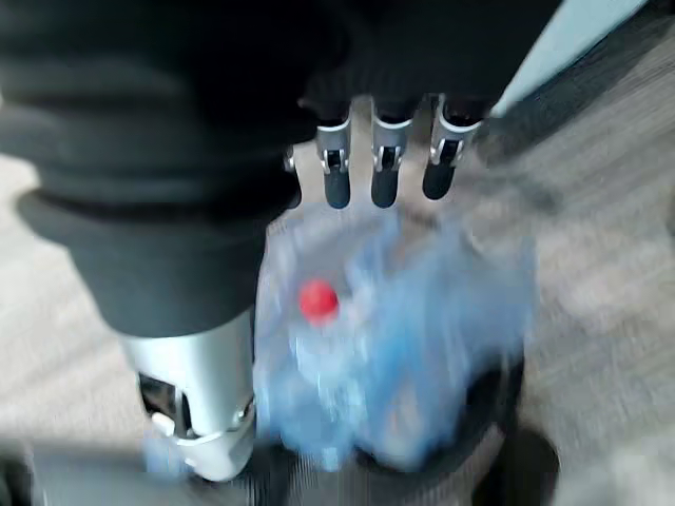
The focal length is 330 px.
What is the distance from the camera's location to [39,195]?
8.5 cm

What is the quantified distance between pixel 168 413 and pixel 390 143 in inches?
7.67

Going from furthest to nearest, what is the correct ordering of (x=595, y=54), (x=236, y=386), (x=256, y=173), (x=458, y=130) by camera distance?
(x=595, y=54) → (x=236, y=386) → (x=458, y=130) → (x=256, y=173)

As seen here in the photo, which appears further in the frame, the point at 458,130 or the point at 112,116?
the point at 458,130

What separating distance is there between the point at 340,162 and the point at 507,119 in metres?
0.479

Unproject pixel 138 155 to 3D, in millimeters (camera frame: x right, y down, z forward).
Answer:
(-39, -24, 72)

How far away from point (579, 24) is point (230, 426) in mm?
607

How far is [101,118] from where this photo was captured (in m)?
0.065

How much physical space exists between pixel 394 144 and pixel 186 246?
4.69 inches

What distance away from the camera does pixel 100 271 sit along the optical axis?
0.362ft

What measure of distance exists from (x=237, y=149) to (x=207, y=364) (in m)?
0.132

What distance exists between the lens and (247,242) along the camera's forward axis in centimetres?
15.3

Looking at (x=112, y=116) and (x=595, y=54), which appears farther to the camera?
(x=595, y=54)

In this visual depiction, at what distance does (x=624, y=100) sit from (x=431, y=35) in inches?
24.75

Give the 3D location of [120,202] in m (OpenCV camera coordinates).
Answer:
(-0.050, -0.016, 0.083)

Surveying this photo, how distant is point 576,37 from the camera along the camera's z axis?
1.465 feet

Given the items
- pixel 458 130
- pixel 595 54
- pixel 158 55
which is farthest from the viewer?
pixel 595 54

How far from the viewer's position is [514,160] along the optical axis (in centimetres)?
49.3

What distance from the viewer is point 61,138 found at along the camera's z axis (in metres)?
0.068

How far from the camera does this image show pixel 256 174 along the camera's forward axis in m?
0.088

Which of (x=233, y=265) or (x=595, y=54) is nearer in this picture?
(x=233, y=265)

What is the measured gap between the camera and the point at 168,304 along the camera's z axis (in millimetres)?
152

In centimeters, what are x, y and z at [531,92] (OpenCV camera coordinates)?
(33.2, -28.1, 53.2)
